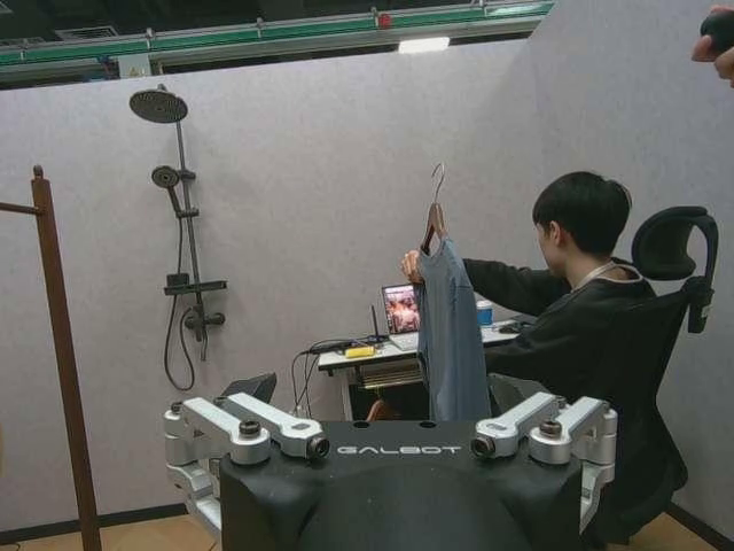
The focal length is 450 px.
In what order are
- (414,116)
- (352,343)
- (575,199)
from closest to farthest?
(575,199) < (352,343) < (414,116)

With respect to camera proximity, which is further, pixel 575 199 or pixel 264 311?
pixel 264 311

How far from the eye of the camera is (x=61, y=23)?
4.087 metres

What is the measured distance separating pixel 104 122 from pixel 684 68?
241.5cm

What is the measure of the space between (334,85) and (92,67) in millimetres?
2799

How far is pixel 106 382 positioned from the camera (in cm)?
218.5

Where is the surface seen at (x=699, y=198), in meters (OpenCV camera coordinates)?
(1.047, -0.249, 1.378)

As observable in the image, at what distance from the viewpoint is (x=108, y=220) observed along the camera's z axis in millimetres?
2195

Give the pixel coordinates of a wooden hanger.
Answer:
(436,219)

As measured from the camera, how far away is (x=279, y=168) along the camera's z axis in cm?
224.4

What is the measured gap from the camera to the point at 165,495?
7.188 feet

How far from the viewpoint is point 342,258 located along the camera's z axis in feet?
7.408

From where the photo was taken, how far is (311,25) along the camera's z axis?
386.6cm

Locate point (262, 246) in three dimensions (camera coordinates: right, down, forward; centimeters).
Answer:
(-49.7, -15.9, 223.6)

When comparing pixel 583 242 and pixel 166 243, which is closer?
pixel 583 242

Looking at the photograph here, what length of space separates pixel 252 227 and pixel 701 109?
1.821 meters

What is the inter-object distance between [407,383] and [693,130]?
4.197 ft

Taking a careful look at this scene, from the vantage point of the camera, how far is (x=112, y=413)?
2185 millimetres
